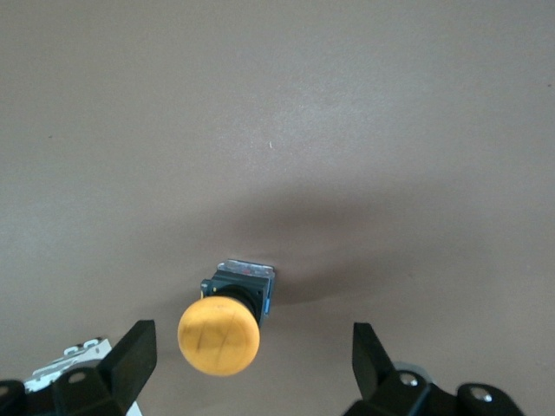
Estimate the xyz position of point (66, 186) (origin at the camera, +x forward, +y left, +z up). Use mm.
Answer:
(235, 150, 16)

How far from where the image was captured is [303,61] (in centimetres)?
21.1

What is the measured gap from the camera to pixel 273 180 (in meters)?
0.221

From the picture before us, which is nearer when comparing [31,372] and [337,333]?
[337,333]

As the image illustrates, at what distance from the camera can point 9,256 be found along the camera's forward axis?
0.803 ft

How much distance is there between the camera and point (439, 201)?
0.214 m

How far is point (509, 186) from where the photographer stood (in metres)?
0.209

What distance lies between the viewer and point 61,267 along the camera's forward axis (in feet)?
0.795

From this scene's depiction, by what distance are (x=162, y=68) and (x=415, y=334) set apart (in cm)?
24.5

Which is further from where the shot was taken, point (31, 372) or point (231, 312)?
point (31, 372)

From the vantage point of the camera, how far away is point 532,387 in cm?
22.3

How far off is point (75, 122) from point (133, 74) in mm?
54

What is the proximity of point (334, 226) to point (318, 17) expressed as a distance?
0.132m

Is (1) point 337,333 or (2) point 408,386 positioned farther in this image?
(1) point 337,333

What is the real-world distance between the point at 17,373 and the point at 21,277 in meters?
0.077

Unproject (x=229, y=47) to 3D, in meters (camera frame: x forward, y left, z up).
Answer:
(0.214, 0.032, 0.104)

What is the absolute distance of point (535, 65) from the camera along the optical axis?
0.654 feet
